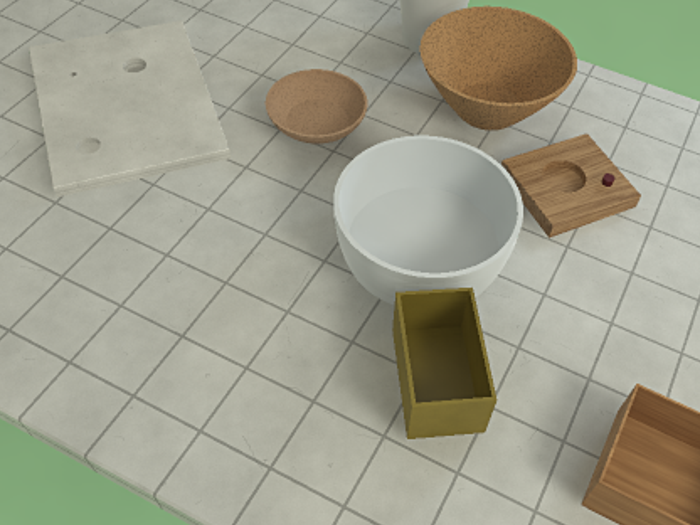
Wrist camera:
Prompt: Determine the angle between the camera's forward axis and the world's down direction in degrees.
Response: 38

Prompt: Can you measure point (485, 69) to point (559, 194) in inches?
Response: 6.7

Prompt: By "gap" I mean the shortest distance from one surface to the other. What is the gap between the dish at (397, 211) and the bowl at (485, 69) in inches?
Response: 1.7

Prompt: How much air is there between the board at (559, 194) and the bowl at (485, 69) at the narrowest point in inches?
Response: 1.2

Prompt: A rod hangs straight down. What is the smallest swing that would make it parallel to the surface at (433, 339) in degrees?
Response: 90

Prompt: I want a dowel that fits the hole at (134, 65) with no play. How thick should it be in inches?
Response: 0.9

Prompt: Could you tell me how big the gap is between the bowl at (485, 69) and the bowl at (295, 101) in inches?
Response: 2.3

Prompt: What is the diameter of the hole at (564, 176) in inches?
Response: 1.5

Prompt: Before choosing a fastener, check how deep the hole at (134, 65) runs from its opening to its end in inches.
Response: 0.4

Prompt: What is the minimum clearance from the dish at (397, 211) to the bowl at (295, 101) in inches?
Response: 2.1

